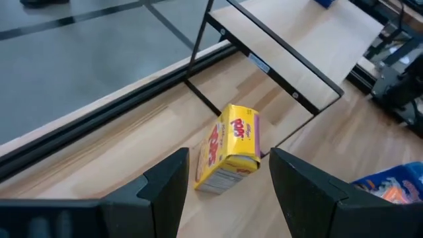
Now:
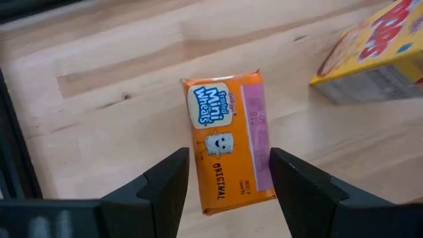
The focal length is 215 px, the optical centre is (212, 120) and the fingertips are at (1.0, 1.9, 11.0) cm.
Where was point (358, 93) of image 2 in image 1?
[221, 184]
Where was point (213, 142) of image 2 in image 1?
out of view
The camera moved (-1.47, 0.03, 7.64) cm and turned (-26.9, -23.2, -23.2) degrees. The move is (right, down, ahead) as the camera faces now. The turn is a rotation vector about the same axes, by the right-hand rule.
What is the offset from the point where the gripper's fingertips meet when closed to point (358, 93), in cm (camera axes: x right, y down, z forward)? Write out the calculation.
Same point in image 1: (221, 184)
Lens distortion: small
Corrected for the turn = (221, 184) rotated by (26.9, 23.2, 23.2) degrees = (305, 100)
Shift in x = 305 - 358 = -53 px
Pixels from centre = 305 - 212 = 93 px
Depth = (focal length * move right - pixels from centre * move ahead) / shift = (215 * (-1.47) - 93 * 7.64) / (-53) = (-316.05 - 710.52) / (-53) = -1026.57 / (-53) = 19.4 cm
Right of the camera = (x - centre x) * depth / focal length = (358 - 212) * 19.4 / 215 = 13.2 cm
Down from the camera = (y - centre y) * depth / focal length = (93 - 120) * 19.4 / 215 = -2.4 cm
Offset = (right, down, depth) - fingertips = (13.2, -2.4, 19.4) - (1.0, 1.9, 11.0) = (12.2, -4.3, 8.4) cm
Would the fingertips close on that exact spot? no
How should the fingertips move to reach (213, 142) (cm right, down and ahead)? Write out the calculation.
Same point in image 1: out of view, so can't triangulate
Estimated depth ~ 10.6 cm
Right of the camera = (x - centre x) * depth / focal length = (213 - 212) * 10.6 / 215 = 0.0 cm
Down from the camera = (y - centre y) * depth / focal length = (142 - 120) * 10.6 / 215 = 1.1 cm
Offset = (right, down, depth) - fingertips = (0.0, 1.1, 10.6) - (1.0, 1.9, 11.0) = (-1.0, -0.8, -0.4) cm
Would the fingertips close on that exact spot? yes
